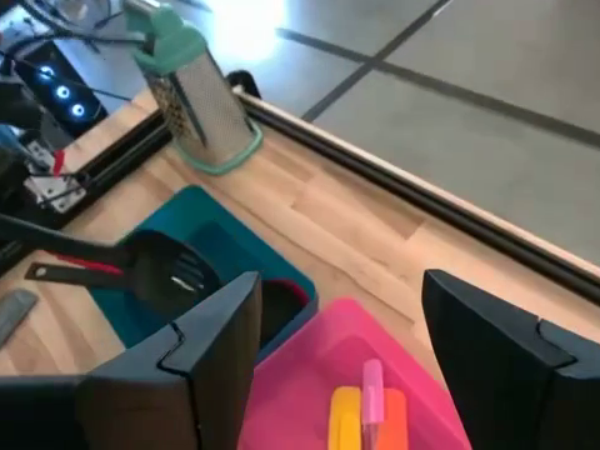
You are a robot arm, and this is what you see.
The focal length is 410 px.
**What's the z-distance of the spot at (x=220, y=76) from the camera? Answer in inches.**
22.4 inches.

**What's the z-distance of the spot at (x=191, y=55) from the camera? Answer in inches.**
20.6 inches.

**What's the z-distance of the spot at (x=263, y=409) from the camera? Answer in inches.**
16.8 inches.

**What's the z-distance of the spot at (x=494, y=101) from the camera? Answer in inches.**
69.5 inches.

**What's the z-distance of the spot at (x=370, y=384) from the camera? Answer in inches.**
15.7 inches.

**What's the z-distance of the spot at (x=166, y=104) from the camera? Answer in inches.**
23.5 inches.

